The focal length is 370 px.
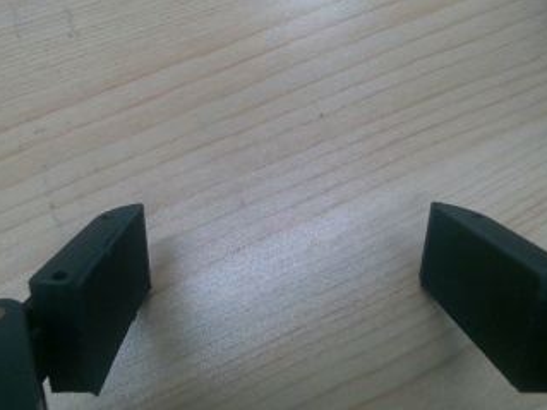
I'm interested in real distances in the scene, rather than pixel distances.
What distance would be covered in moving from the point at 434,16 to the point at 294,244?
0.110 metres

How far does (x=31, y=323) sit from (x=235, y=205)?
68mm

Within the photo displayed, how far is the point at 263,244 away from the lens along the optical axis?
4.47 inches

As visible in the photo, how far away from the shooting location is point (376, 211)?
0.391 feet

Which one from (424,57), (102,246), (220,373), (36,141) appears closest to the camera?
(102,246)

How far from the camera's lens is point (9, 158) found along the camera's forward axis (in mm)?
120

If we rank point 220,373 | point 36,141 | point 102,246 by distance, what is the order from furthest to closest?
point 36,141 > point 220,373 > point 102,246

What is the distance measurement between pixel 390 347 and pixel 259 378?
3.7 centimetres

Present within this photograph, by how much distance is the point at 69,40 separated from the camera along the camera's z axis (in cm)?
14.0

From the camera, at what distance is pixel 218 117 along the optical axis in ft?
0.424

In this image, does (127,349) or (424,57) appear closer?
(127,349)

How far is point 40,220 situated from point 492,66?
0.168m

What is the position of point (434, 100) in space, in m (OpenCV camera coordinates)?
(0.057, -0.037, 0.136)

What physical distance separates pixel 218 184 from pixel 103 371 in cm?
6.6

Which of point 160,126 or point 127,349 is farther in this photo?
point 160,126

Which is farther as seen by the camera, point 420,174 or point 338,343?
point 420,174

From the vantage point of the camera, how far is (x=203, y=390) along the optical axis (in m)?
0.098

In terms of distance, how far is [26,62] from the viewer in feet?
0.443

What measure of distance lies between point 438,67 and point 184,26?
0.321 feet

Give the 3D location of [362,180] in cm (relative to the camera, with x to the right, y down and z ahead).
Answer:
(2.9, -0.8, 12.3)

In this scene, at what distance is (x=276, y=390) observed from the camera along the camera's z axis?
0.099 m

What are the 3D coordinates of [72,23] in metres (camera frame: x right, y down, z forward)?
(-0.081, -0.073, 0.143)

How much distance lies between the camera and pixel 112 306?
2.82 inches
